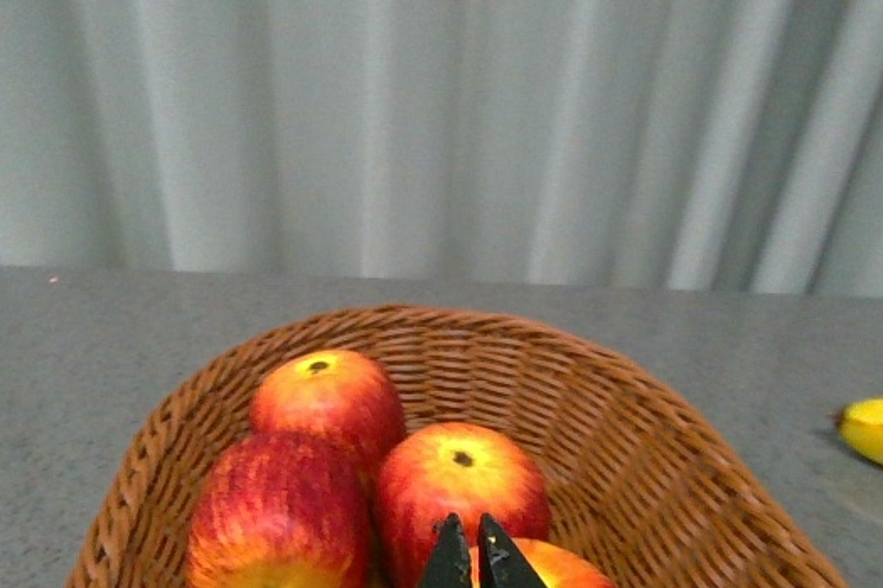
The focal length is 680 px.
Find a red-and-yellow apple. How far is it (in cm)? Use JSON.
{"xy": [278, 543], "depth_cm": 21.4}
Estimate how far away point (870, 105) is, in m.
0.495
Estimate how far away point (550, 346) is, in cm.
34.4
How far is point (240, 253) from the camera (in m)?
0.574
